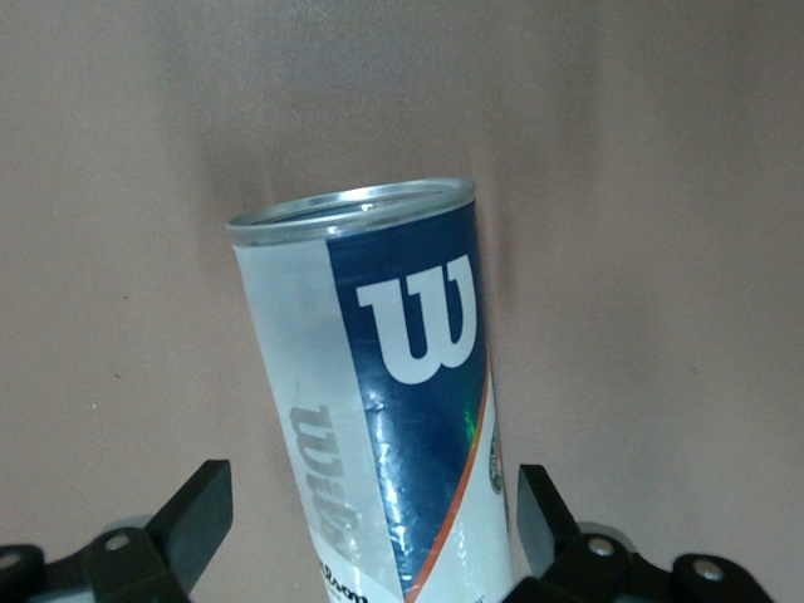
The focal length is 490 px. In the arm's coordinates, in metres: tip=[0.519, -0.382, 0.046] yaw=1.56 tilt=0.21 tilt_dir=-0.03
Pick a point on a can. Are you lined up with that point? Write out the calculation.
Can: at (361, 279)
Spot straight below the gripper: (375, 491)
Error right in the picture ≈ 0.000 m
Error up in the picture ≈ 0.079 m
Picture right, in the arm's axes = (cos(yaw), sin(yaw)) = (cos(1.56), sin(1.56)) = (0.011, 1.000)
Picture up, in the arm's axes = (-sin(yaw), cos(yaw)) = (-1.000, 0.011)
Move = error right × picture right + error up × picture up = 0.000 × (0.011, 1.000) + 0.079 × (-1.000, 0.011) = (-0.079, 0.001) m
Goal = tip + move = (0.519, -0.382) + (-0.079, 0.001) = (0.440, -0.381) m
Length of the move = √((-0.079)² + 0.001²) = 0.079 m
Lined up (within 0.02 m)? 0.079 ≥ 0.02, so no
